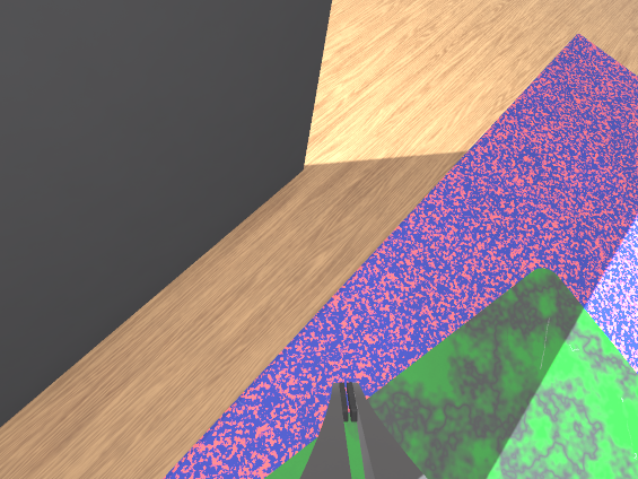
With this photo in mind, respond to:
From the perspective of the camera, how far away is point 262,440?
0.575 ft

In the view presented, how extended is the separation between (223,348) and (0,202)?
0.531 meters

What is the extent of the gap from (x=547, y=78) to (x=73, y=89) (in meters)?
0.433

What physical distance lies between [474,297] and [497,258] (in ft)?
0.116

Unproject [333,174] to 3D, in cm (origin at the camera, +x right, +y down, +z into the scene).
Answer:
(4.3, -18.8, 97.5)

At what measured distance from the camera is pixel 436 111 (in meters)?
1.111

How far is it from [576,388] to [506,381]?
1.87 inches

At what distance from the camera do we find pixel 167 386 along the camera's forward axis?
73.2 cm

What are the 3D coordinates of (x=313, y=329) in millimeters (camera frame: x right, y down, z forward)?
(-3, 54, 198)

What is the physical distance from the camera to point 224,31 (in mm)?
402

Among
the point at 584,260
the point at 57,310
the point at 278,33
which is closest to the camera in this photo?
the point at 584,260

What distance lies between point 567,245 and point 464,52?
124.5cm

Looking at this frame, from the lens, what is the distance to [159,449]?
2.264 ft

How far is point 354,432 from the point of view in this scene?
0.596 ft

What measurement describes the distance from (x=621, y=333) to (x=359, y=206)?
2.456 feet

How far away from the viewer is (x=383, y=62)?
115.3 centimetres

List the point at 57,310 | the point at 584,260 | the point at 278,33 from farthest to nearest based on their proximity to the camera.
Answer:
the point at 57,310, the point at 278,33, the point at 584,260

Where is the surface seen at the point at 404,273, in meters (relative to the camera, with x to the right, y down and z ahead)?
(0.056, 0.023, 0.218)

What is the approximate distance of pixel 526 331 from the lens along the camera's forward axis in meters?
0.216

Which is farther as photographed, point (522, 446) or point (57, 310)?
point (57, 310)

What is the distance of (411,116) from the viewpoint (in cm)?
108.9
